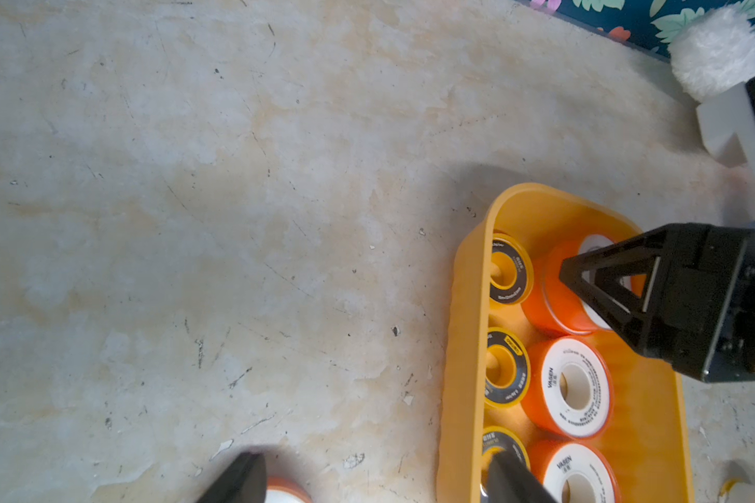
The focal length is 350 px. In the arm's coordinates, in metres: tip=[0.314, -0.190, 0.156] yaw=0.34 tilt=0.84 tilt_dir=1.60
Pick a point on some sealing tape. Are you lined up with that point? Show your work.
Sealing tape: at (570, 406)
Going straight down, the gripper lands at: (313, 426)
Offset right in the image ≈ 0.187 m
Offset up in the image ≈ 0.009 m
Image right, in the arm's axes = (cos(yaw), sin(yaw)) = (cos(0.34), sin(0.34)) = (0.943, 0.333)
Image up, in the arm's axes = (-sin(yaw), cos(yaw)) = (-0.333, 0.943)
Move = offset right · image right + offset up · image up = 0.187 · (0.943, 0.333) + 0.009 · (-0.333, 0.943) = (0.173, 0.071) m
Goal = tip + move = (0.314, -0.190) + (0.173, 0.071) = (0.487, -0.119) m
Length of the move = √(0.173² + 0.071²) = 0.187 m
Lined up (within 0.02 m)? 0.187 ≥ 0.02, so no
